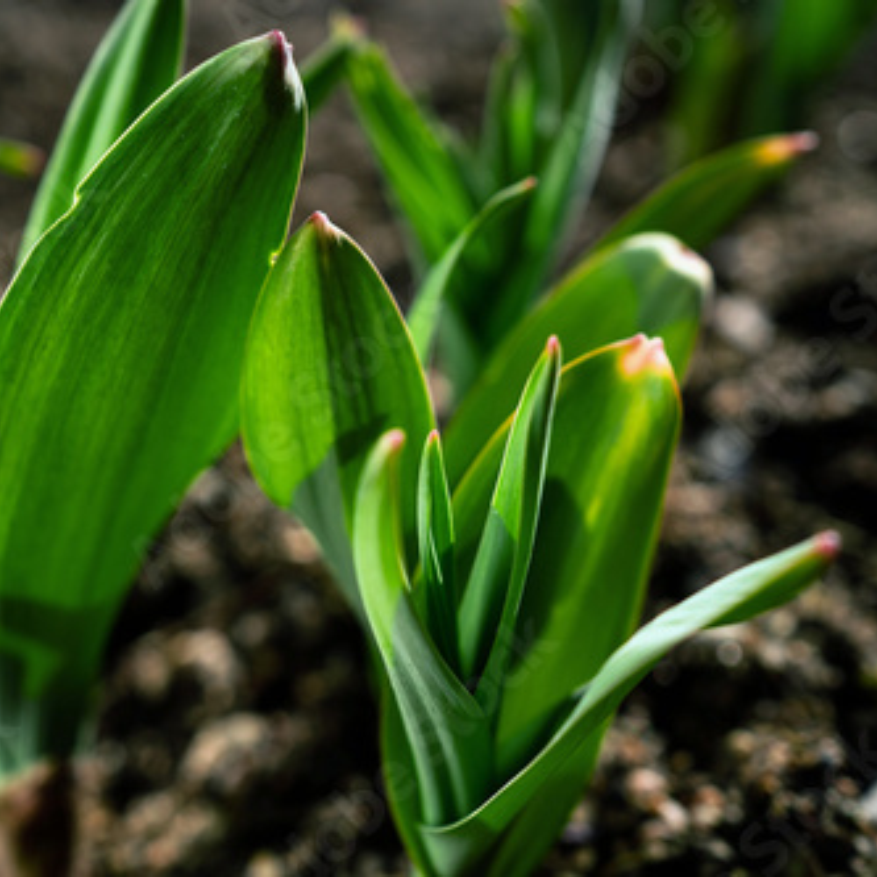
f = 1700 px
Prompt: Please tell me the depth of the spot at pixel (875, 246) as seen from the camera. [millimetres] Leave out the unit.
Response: 419

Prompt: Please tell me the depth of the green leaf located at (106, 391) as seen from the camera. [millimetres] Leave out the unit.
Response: 243

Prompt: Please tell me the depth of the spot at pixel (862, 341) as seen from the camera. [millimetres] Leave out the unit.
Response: 396

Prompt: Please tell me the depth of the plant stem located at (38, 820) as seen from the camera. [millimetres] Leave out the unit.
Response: 301

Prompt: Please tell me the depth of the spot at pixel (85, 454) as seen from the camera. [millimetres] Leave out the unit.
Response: 251

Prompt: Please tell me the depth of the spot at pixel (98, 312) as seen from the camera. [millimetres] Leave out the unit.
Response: 236

